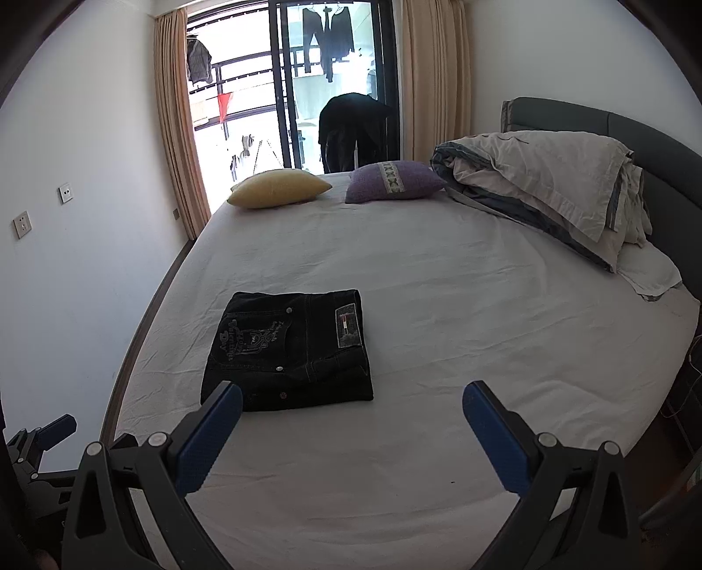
Next, the distance between the rumpled duvet @ (x=548, y=193) and the person @ (x=351, y=131).
A: 67.7 cm B: 194.5 cm C: 114.8 cm
Answer:
B
Is the folded pants @ (x=289, y=350) in excess of 20 cm from the lens?
A: No B: Yes
Answer:
B
Quick one: depth of the person @ (x=351, y=131)?
A: 918.0 cm B: 103.6 cm C: 214.4 cm D: 443.7 cm
Answer:
C
Distance of the purple pillow @ (x=395, y=182) from the lens?
A: 51.9 cm B: 111.3 cm
Answer:
B
Please tell me the depth of the rumpled duvet @ (x=548, y=193) as seen from the camera.
A: 79.1 cm B: 38.5 cm
Answer:
A
is the spot at pixel (x=318, y=123) closer than 300 cm to the camera
A: Yes B: No
Answer:
A
